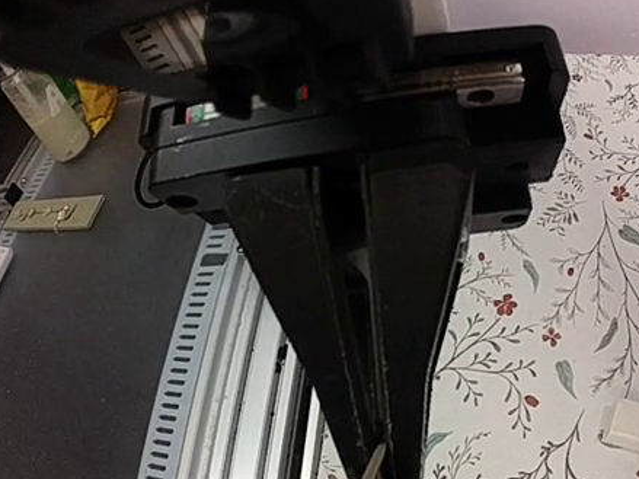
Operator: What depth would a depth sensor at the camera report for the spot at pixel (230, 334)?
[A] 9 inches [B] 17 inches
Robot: [B]
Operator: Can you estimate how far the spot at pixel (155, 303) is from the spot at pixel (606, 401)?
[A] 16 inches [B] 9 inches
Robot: [A]
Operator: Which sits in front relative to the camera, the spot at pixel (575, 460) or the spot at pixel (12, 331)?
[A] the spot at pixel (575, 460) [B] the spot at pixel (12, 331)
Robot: [A]
